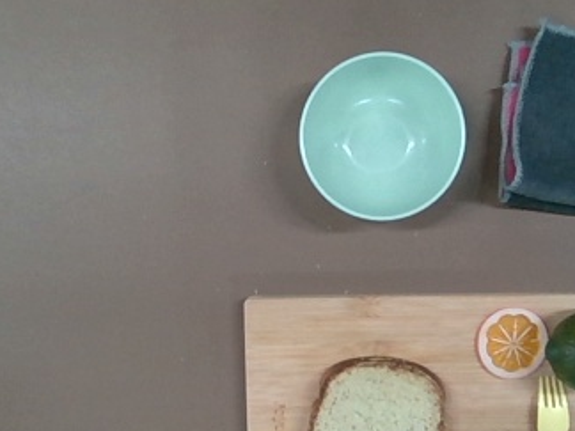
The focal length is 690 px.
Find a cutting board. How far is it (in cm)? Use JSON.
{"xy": [295, 334], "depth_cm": 55.3}
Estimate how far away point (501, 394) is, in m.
0.558
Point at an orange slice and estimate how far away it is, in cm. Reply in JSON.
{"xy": [511, 334], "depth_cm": 54.7}
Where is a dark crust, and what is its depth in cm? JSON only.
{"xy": [343, 368], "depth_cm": 54.5}
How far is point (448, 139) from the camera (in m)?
0.506
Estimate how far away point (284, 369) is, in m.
0.556
